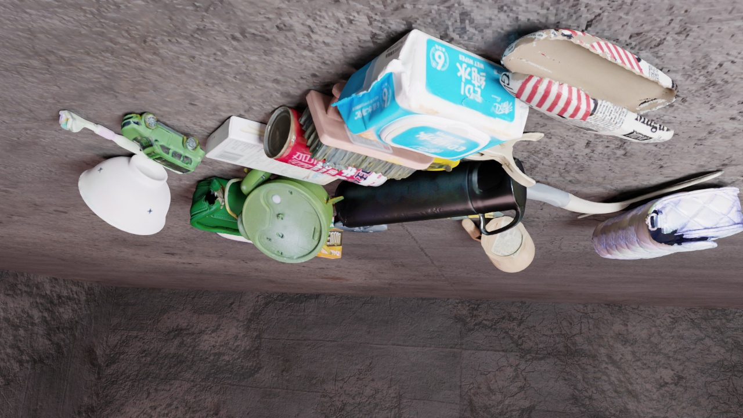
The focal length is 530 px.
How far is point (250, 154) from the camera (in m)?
0.604
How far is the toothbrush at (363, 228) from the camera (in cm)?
92.0
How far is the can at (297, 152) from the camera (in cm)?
55.5
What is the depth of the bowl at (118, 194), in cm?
68.8
